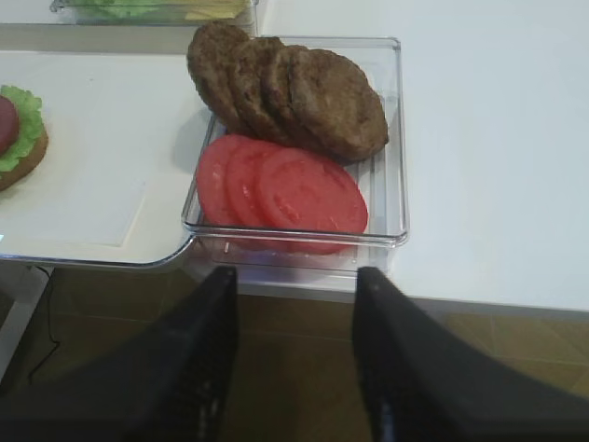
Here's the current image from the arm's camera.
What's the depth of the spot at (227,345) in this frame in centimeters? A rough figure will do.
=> 11 centimeters
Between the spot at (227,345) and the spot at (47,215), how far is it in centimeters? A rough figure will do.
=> 28 centimeters
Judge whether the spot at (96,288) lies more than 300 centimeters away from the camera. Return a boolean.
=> False
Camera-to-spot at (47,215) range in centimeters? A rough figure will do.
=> 34 centimeters
